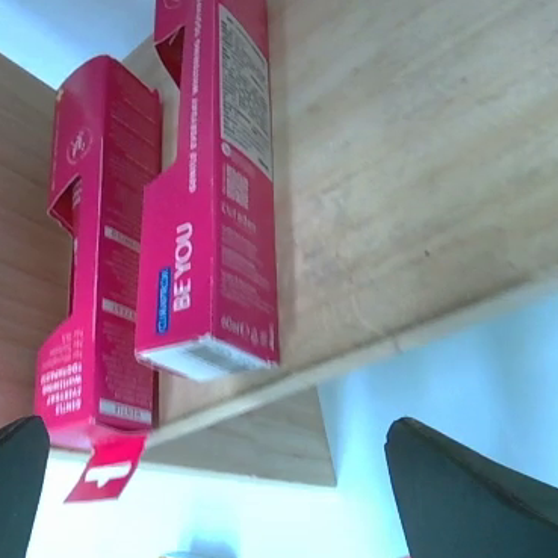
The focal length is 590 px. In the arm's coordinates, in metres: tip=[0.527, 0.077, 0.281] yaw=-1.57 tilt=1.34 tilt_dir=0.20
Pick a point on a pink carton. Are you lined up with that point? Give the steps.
Pink carton: pixel (207, 265)
Where the gripper would land if lowered straight down: (316, 461)
Gap right in the image ≈ -0.008 m
Gap up in the image ≈ 0.054 m
Image right, in the arm's axes = (cos(yaw), sin(yaw)) = (cos(-1.57), sin(-1.57)) = (0.001, -1.000)
Image up, in the arm's axes = (-sin(yaw), cos(yaw)) = (1.000, 0.001)
Move = gap right × image right + gap up × image up = -0.008 × (0.001, -1.000) + 0.054 × (1.000, 0.001) = (0.054, 0.008) m
New position = tip + move = (0.527, 0.077) + (0.054, 0.008) = (0.581, 0.085) m
Length of the move = √(0.054² + 0.008²) = 0.055 m
Lined up (within 0.02 m)? 0.055 ≥ 0.02, so no
